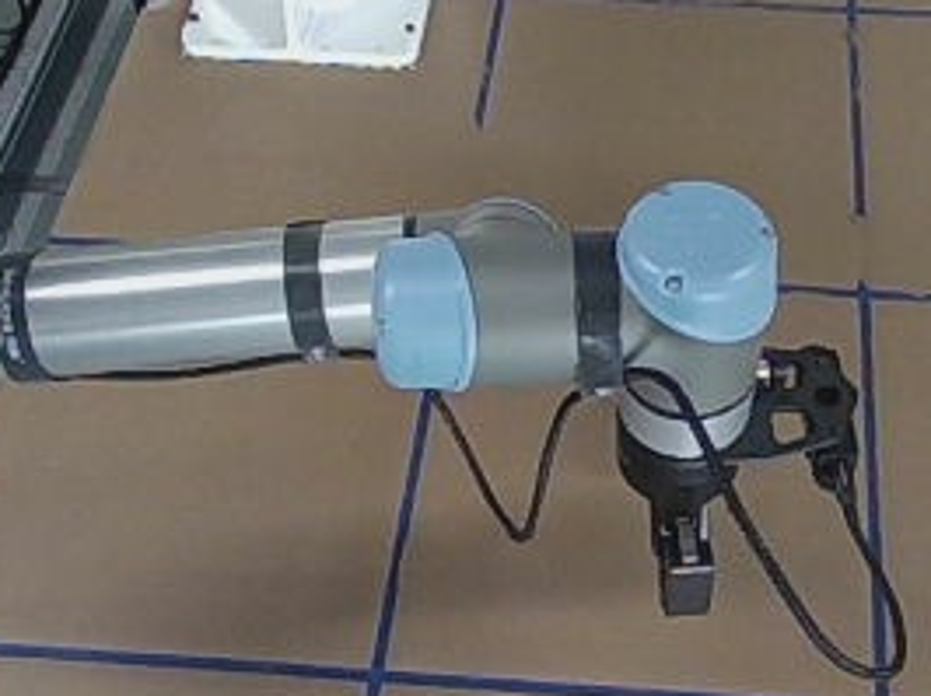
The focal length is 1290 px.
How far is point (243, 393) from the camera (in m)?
1.172
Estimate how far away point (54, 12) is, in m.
2.525
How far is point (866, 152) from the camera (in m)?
1.341
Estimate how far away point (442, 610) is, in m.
1.054
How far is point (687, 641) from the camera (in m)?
1.034
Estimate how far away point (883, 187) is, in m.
1.314
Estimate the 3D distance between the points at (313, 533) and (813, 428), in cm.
53.2
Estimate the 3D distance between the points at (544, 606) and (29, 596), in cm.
42.2
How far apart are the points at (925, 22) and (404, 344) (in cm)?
101.5
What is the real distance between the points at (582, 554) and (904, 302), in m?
0.399
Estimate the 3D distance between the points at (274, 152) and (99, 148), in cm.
18.1
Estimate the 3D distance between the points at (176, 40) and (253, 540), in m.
0.628
